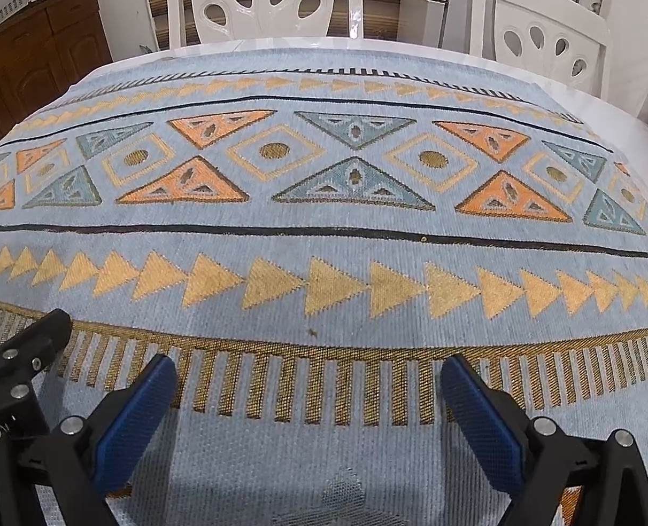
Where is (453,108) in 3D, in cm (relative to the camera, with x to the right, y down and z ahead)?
(10.6, -12.5, 23.3)

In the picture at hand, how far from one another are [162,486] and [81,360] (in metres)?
0.068

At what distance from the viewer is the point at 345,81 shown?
0.829ft

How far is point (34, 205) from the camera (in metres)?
0.171

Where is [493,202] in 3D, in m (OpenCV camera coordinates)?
(0.101, -0.036, 0.176)

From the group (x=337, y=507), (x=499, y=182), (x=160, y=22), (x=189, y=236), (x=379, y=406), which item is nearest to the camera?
(x=337, y=507)

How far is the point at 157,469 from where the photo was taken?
9.2 centimetres

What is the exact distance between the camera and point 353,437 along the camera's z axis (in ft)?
0.344

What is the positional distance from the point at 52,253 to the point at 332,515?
0.651 ft

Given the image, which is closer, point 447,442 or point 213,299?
point 447,442

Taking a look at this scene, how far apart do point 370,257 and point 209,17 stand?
0.621 meters

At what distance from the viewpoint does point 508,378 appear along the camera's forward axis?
0.384ft

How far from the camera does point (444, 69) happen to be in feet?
1.049

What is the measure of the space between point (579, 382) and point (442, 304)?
82 mm

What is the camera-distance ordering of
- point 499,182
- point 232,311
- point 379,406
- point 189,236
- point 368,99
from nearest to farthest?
point 379,406
point 232,311
point 189,236
point 499,182
point 368,99

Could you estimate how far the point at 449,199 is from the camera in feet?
0.575

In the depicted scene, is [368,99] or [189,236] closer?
[189,236]

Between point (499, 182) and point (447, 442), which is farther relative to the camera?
point (499, 182)

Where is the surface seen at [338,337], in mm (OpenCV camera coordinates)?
(6, 29, 128)

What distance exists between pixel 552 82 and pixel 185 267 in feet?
1.914

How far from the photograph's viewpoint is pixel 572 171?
199mm

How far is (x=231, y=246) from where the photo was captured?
0.153 meters

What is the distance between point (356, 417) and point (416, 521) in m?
0.047
